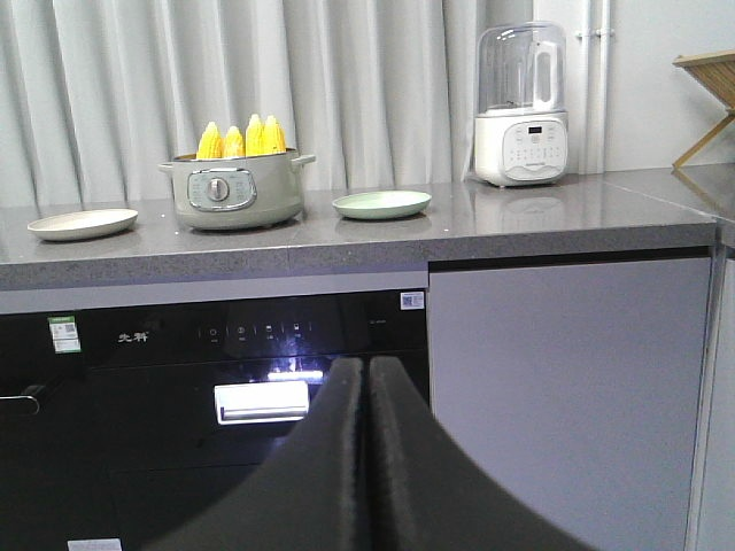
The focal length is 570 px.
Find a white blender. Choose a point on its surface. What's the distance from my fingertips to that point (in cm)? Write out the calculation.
Where the fingertips would meet: pixel (369, 401), depth ≈ 12.0 cm
White blender: pixel (521, 114), depth ≈ 128.8 cm
Forward = object depth − fingertip depth = 128.8 − 12.0 = 116.8 cm
Right of the fingertips ≈ 34.1 cm
Down from the fingertips ≈ -35.3 cm
Straight-line distance = √(forward² + right² + down²) = √(116.8² + 34.1² + (-35.3)²) = 126.7 cm
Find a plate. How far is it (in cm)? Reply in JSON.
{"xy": [83, 224], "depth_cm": 114.6}
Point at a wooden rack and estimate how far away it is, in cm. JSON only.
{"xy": [713, 69], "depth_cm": 129.6}
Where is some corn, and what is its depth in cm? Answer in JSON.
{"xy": [210, 144], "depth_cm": 121.0}
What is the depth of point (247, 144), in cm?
119.4
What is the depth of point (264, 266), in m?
0.936
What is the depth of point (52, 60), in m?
1.505
